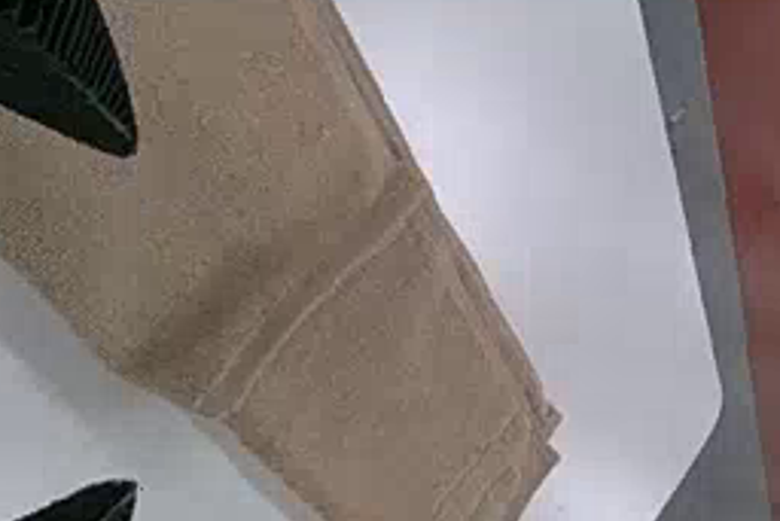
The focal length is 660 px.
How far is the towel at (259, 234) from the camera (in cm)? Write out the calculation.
Physical span: about 17.8 cm
Edge pixels: (119, 373), (384, 112)
Span in the image = sqrt((384 - 119)^2 + (373 - 112)^2) = 372 px
Depth = focal length * physical span / span in the image = 660 * 17.8 / 372 = 31.6 cm
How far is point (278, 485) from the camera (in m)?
0.359
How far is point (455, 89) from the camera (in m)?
0.377
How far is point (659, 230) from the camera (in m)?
0.561
